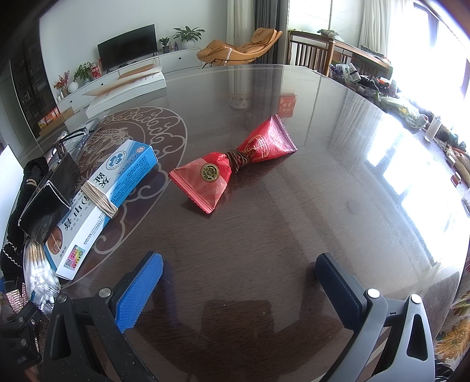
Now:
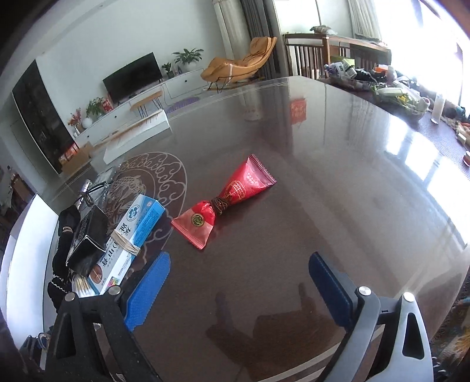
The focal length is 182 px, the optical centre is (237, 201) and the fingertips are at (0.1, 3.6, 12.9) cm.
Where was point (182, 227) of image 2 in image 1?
[184, 181]
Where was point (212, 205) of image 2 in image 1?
[230, 158]
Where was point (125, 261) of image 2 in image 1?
[95, 225]
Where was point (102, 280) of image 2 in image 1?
[61, 249]
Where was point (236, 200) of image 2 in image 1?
[257, 158]
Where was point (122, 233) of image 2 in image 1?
[96, 185]
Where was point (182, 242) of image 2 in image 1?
[179, 204]
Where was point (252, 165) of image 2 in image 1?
[275, 126]
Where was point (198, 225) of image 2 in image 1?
[209, 180]
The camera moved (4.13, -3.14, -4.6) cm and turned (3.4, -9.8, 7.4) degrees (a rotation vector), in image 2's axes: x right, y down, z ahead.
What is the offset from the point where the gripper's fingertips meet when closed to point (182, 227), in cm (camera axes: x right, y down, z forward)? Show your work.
In image 1: (184, 181)
Lens distortion: small
Without the rotation = (184, 181) rotated by (-3.4, 9.8, -7.4) degrees = (215, 197)
Disparity in x = 215 - 182 = 33 px
Pixels from centre = 215 - 237 = -22 px
Depth = (focal length * move right - pixels from centre * move ahead) / disparity = (182 * 4.13 - (-22) * (-4.6)) / 33 = (751.66 - 101.2) / 33 = 650.46 / 33 = 19.7 cm
Right of the camera ≈ -6.3 cm
Down from the camera ≈ 3.0 cm
From the fingertips = (right, down, depth) - fingertips = (-6.3, 3.0, 19.7) - (0.1, 3.6, 12.9) = (-6.4, -0.6, 6.8) cm
If I closed now, would that point be between the fingertips? no
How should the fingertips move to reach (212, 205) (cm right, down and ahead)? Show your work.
In image 1: (230, 158)
Lens distortion: small
Without the rotation = (230, 158) rotated by (-3.4, 9.8, -7.4) degrees = (256, 168)
Disparity in x = 256 - 212 = 44 px
Pixels from centre = 256 - 237 = 19 px
Depth = (focal length * move right - pixels from centre * move ahead) / disparity = (182 * 4.13 - 19 * (-4.6)) / 44 = (751.66 - (-87.4)) / 44 = 839.06 / 44 = 19.1 cm
Right of the camera = (x - centre x) * depth / focal length = (212 - 237) * 19.1 / 182 = -2.6 cm
Down from the camera = (y - centre y) * depth / focal length = (205 - 201) * 19.1 / 182 = 0.4 cm
From the fingertips = (right, down, depth) - fingertips = (-2.6, 0.4, 19.1) - (0.1, 3.6, 12.9) = (-2.7, -3.2, 6.2) cm
If I closed now, would that point be between the fingertips? no
